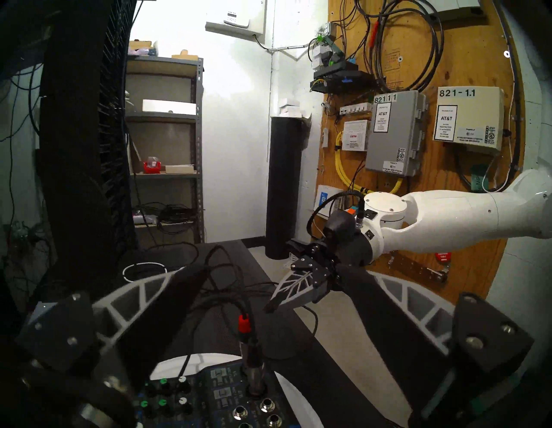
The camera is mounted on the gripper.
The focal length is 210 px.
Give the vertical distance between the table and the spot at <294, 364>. It's 0.0 inches up.
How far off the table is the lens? The camera is at 10.9 inches.
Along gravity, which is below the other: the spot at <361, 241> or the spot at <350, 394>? The spot at <350, 394> is lower.
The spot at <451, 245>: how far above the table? Its height is 6.4 inches.
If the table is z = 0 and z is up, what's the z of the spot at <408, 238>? Its height is 6.5 inches.
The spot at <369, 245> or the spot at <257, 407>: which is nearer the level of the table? The spot at <257, 407> is lower.
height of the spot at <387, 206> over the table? It's 8.1 inches up.
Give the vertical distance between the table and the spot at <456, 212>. Its height is 8.5 inches.
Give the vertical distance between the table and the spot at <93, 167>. Its height is 9.2 inches.
